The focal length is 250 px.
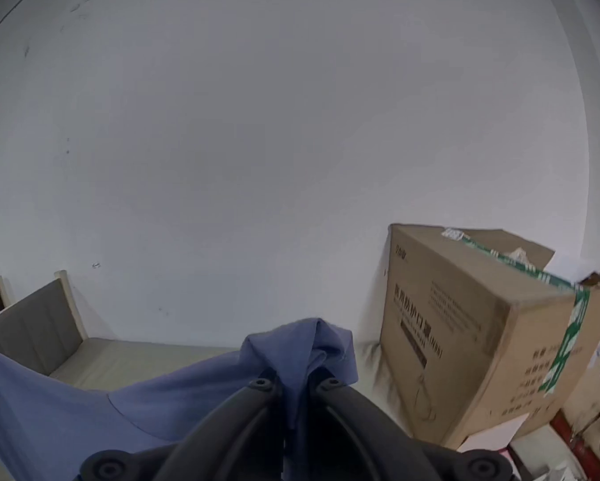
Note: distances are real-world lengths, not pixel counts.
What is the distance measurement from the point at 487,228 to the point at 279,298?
2.908 feet

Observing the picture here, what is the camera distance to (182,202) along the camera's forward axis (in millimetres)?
840

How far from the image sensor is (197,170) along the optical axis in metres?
0.814

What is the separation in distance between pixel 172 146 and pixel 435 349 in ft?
3.388

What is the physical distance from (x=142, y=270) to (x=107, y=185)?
1.259ft

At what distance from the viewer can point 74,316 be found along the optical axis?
916 millimetres

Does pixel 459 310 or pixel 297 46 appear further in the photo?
pixel 297 46

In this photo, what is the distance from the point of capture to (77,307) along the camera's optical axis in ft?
3.107

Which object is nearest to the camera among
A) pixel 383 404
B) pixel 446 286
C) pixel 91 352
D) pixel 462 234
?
pixel 446 286

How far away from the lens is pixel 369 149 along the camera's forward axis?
0.798 meters

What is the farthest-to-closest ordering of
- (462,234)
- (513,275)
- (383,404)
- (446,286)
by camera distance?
(462,234)
(383,404)
(446,286)
(513,275)

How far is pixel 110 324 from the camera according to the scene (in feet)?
3.174

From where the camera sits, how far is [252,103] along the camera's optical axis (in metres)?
0.763

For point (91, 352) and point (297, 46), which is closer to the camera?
point (297, 46)

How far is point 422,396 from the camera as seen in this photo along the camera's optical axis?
21.83 inches

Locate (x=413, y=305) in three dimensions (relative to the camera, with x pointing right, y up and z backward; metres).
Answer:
(0.344, -0.190, -0.692)

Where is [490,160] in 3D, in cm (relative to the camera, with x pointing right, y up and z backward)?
(74.0, 33.1, -77.8)

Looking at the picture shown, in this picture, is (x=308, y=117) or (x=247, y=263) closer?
(x=308, y=117)

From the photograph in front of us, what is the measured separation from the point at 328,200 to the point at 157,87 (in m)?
0.768

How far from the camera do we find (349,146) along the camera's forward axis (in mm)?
797

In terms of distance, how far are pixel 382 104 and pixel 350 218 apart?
0.414 meters

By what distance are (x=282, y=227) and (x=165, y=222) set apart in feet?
1.438

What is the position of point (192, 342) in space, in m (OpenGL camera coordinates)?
(-0.473, -0.442, -0.979)
